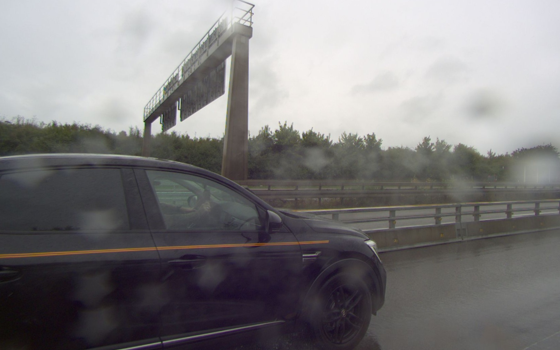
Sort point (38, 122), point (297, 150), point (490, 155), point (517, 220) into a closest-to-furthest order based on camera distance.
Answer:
point (517, 220) < point (38, 122) < point (297, 150) < point (490, 155)

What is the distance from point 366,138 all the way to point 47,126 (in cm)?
4262

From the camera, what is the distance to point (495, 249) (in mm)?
9014

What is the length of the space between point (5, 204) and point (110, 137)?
120 ft

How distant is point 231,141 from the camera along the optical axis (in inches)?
555

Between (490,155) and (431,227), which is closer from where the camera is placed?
(431,227)

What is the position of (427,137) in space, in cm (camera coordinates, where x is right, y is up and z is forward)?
(2621, 649, 6005)

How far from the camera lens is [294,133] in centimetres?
4456

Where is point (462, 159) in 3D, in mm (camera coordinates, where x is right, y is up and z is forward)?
(34517, 2946, 63987)

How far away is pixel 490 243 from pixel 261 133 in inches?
1499

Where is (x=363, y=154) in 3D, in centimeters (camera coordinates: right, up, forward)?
(1312, 309, 5276)

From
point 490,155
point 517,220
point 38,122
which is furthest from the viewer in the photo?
point 490,155

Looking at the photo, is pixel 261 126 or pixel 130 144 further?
pixel 261 126

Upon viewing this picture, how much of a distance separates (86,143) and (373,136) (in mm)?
39372

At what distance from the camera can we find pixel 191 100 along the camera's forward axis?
892 inches

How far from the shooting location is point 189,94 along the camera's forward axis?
74.7ft

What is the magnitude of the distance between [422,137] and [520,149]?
1459 inches

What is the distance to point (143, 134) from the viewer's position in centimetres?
3395

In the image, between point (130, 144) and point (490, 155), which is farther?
point (490, 155)

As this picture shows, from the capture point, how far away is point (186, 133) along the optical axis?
45.3 meters

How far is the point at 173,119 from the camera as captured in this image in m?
27.4

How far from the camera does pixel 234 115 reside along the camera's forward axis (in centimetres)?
1427

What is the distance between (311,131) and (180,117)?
25.1 metres
